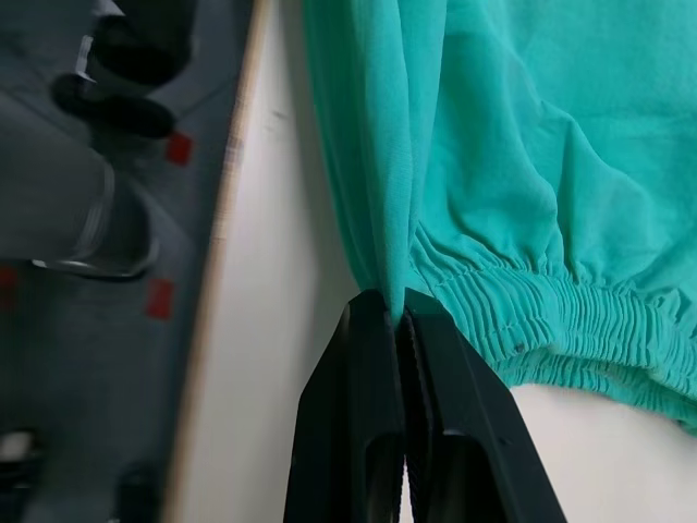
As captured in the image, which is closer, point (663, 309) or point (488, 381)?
point (488, 381)

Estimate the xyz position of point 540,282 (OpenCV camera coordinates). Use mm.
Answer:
(56, 6, 121)

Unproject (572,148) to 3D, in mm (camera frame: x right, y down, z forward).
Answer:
(72, -35, 134)

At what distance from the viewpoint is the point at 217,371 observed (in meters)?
0.11

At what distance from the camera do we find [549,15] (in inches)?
5.32

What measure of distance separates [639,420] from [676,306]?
5.7cm

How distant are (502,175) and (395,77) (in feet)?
0.16

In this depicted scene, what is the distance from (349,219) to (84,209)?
22.0 centimetres

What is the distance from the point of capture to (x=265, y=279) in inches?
4.49

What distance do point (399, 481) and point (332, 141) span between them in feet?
0.25

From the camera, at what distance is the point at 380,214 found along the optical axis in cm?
8.4

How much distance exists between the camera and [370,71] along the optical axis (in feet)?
0.28

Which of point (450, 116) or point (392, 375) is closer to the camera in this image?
point (392, 375)

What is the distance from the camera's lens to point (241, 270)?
11.2cm

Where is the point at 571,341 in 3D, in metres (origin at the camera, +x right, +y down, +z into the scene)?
(0.064, 0.023, 0.119)

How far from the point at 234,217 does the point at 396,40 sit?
5.8 centimetres

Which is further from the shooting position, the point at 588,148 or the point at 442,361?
the point at 588,148

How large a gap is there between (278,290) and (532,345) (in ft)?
0.22

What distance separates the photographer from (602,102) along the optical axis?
0.14 metres

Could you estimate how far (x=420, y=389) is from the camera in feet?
0.22

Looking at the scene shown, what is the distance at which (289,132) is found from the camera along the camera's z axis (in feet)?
0.39
